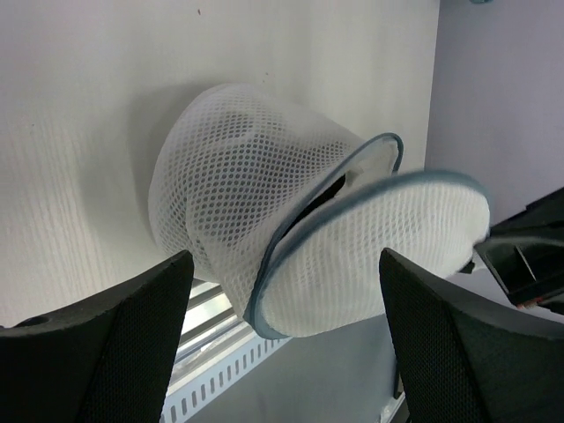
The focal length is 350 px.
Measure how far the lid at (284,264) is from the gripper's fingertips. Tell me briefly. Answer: Looks like 3.2 centimeters.
